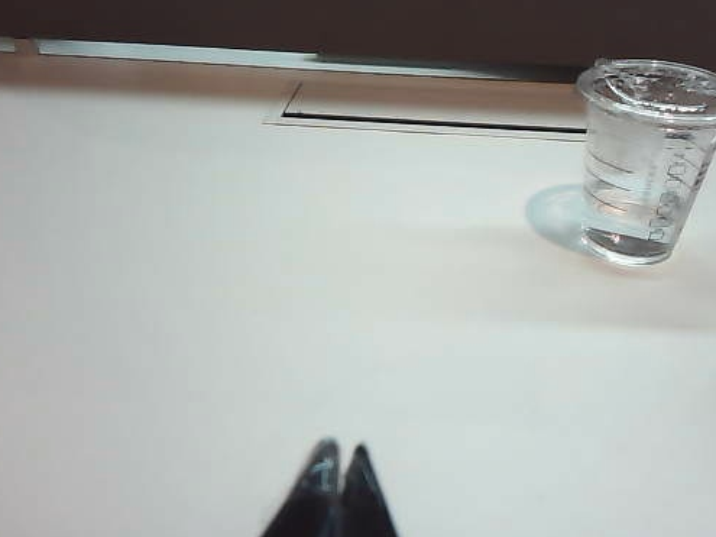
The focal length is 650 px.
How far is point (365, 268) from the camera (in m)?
0.42
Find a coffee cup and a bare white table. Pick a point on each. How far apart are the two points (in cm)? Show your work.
Coffee cup: at (651, 161), depth ≈ 38.6 cm
Bare white table: at (152, 291), depth ≈ 39.8 cm
Offset across the image ≈ 30.7 cm
Depth offset = 39.8 − 38.6 = 1.2 cm
Distance = √(offset across the image² + depth offset²) = √(30.7² + 1.2²) = 30.7 cm
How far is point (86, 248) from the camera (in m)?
0.44
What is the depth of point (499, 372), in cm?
34.1
